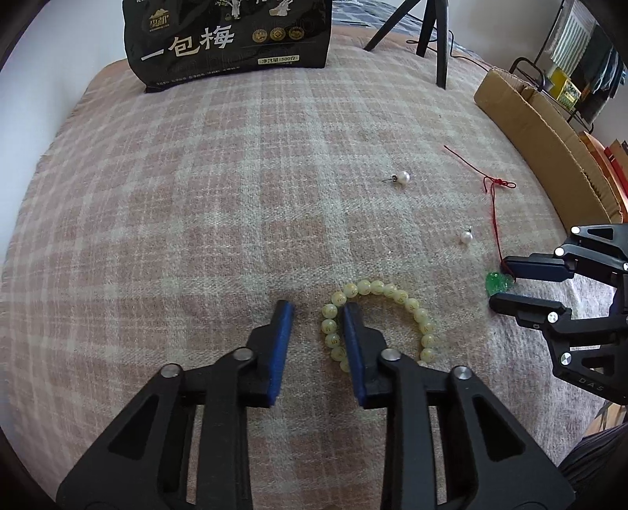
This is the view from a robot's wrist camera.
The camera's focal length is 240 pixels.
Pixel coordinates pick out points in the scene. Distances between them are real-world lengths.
How far is the spot at pixel [185, 231] to the spot at pixel [315, 117]? Answer: 13.3 centimetres.
Depth of the spot at pixel [512, 339] from the viewer? Answer: 11.4 centimetres.
Estimate the camera's range to the spot at pixel [289, 378]. Answer: 10.5 centimetres.
